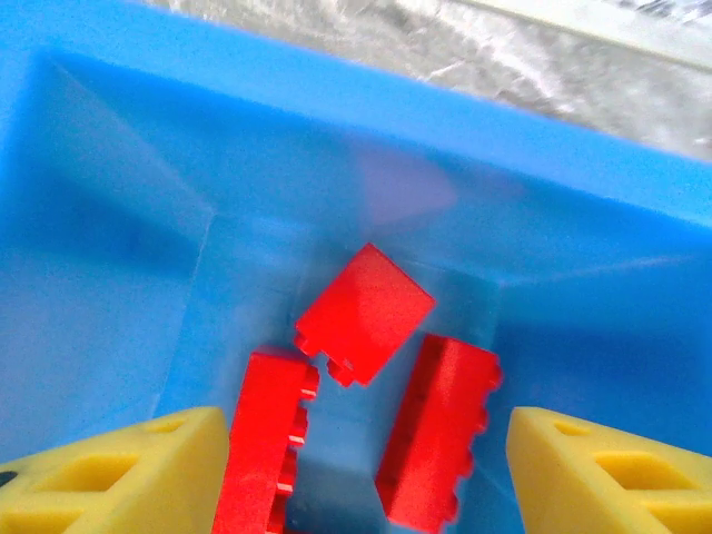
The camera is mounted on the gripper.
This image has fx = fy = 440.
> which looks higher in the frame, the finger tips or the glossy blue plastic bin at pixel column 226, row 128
the glossy blue plastic bin at pixel column 226, row 128
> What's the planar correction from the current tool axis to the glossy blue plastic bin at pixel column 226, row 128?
1.1 inches left; 2.3 inches up
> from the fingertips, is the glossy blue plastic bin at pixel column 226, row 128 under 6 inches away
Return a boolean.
true
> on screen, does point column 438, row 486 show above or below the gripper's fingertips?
below
